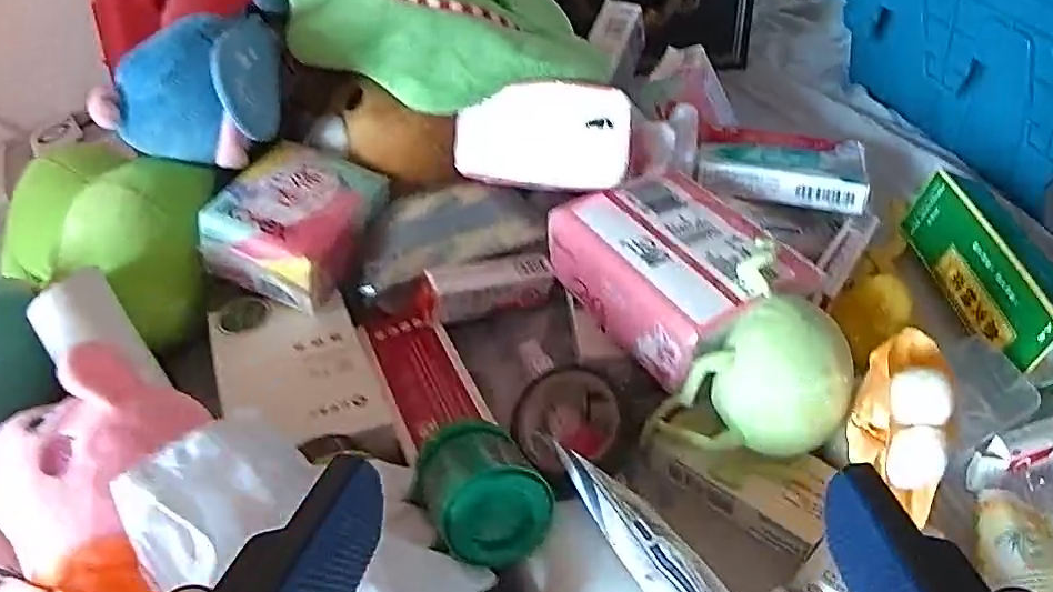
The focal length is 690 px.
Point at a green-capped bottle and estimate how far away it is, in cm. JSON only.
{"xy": [483, 494], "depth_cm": 21.2}
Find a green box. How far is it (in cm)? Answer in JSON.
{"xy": [1005, 283], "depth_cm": 33.9}
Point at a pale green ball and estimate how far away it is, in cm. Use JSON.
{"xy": [778, 372], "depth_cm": 25.4}
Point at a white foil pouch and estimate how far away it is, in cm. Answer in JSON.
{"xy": [655, 578], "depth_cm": 19.9}
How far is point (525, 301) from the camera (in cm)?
36.0
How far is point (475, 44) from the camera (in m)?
0.33
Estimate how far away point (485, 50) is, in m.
0.33
